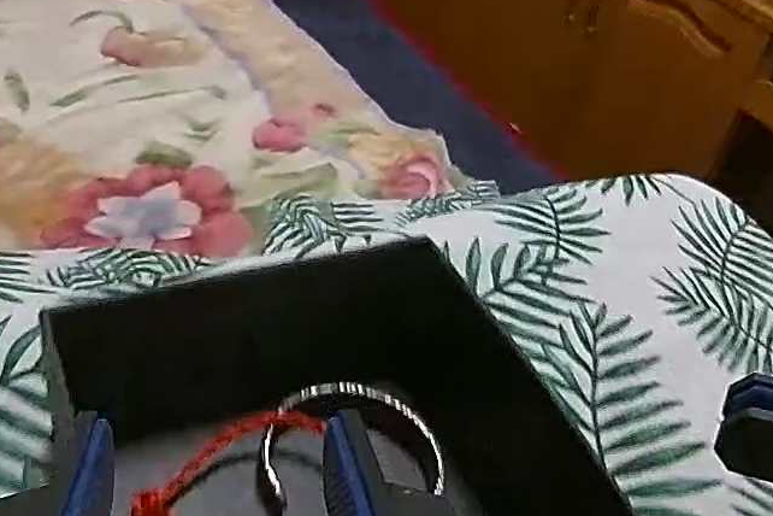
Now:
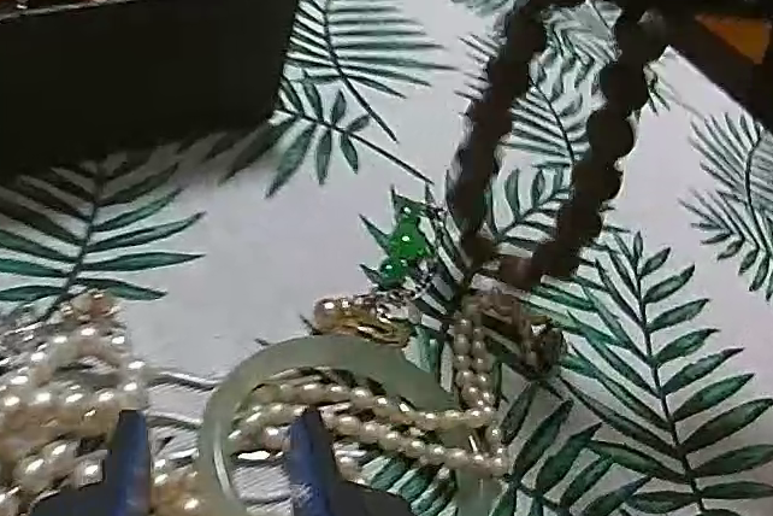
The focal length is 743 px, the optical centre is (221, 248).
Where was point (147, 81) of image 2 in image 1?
out of view
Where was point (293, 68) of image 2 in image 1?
out of view
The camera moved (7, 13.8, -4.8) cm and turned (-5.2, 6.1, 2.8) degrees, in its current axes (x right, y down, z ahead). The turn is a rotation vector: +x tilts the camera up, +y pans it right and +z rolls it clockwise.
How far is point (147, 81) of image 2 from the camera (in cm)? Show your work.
Same point in image 1: out of view, so can't triangulate
Estimated depth: about 21.9 cm
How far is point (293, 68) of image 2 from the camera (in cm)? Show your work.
Same point in image 1: out of view, so can't triangulate
Estimated depth: about 29.0 cm
